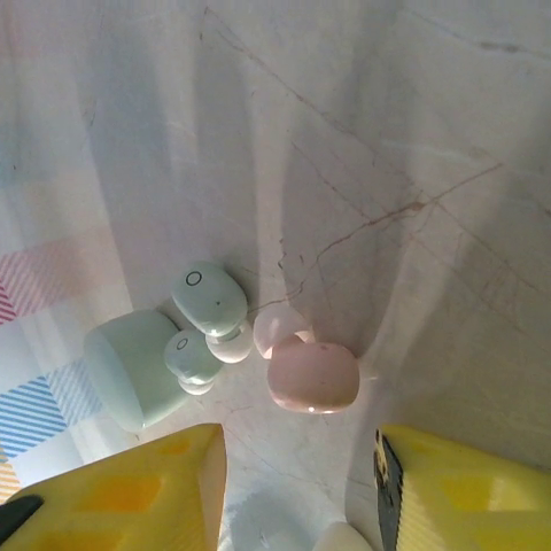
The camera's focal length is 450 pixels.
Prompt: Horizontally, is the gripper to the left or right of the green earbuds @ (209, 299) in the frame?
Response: right

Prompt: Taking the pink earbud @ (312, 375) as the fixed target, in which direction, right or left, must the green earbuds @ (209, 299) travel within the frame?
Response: right

